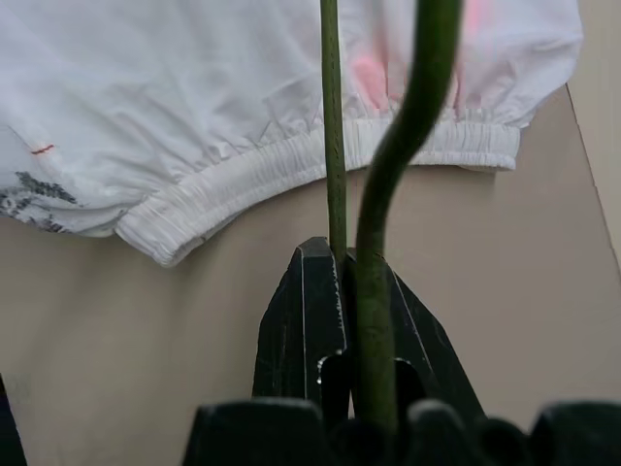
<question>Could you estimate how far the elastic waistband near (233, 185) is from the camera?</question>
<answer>17.7 cm</answer>
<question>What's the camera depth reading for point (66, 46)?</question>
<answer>16.3 cm</answer>
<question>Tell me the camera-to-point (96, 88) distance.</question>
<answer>16.3 cm</answer>
